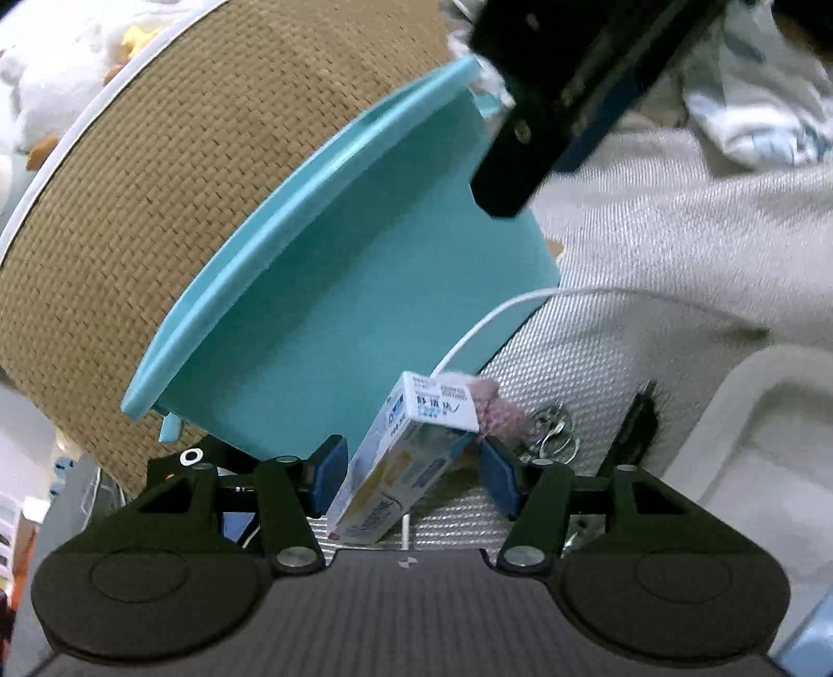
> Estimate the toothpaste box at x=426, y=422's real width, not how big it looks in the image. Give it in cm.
3.5 centimetres.
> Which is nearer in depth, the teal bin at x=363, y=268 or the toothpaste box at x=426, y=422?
The toothpaste box.
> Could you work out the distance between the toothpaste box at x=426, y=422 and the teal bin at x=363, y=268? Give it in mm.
81 millimetres.
